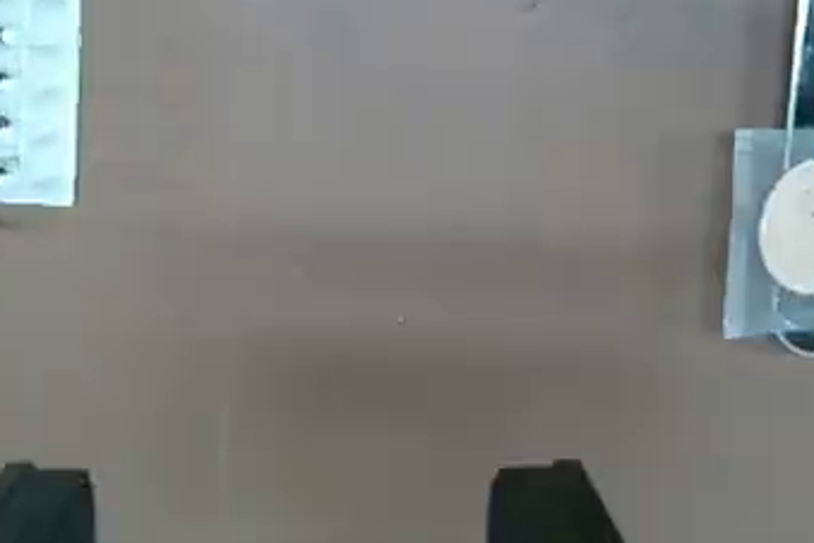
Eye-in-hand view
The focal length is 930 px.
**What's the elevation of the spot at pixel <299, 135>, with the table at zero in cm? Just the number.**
0.0

